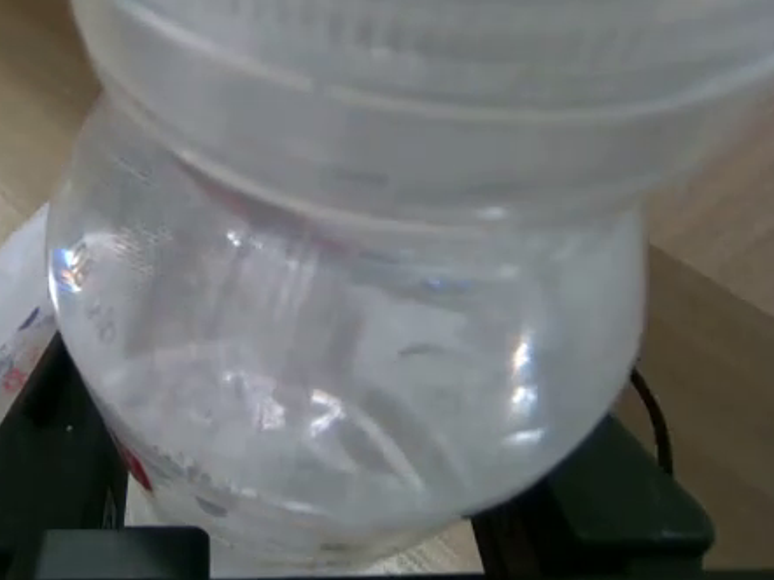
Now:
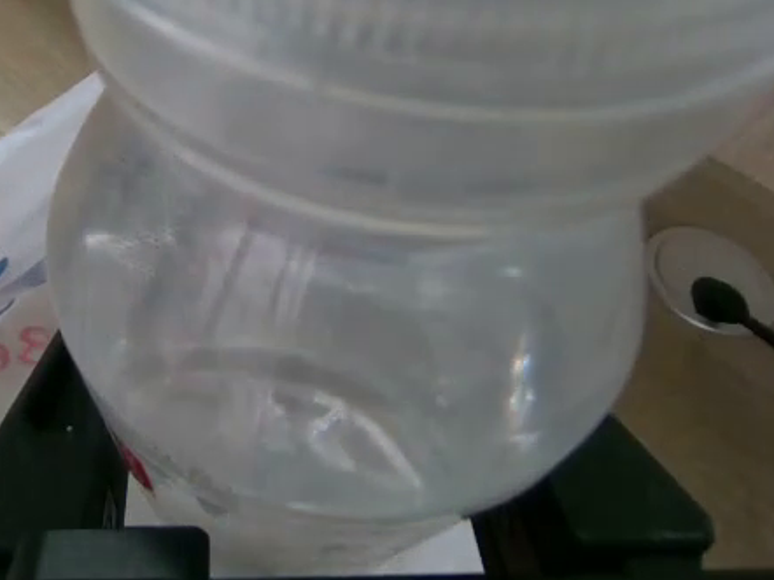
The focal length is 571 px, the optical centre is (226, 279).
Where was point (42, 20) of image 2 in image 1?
[33, 96]
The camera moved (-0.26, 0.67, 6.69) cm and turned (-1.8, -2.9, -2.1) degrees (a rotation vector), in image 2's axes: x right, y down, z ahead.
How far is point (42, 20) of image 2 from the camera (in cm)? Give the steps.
Match in image 1: (33, 96)
Lens distortion: small
Without the rotation = (33, 96) rotated by (1.8, 2.9, 2.1) degrees = (70, 73)
Shift in y = 73 - 20 = 53 px
Pixels from centre = 73 - 279 = -206 px
Depth = (focal length * move down - pixels from centre * move ahead) / shift = (571 * 0.67 - (-206) * 6.69) / 53 = (382.57 - (-1378.14)) / 53 = 1760.71 / 53 = 33.2 cm
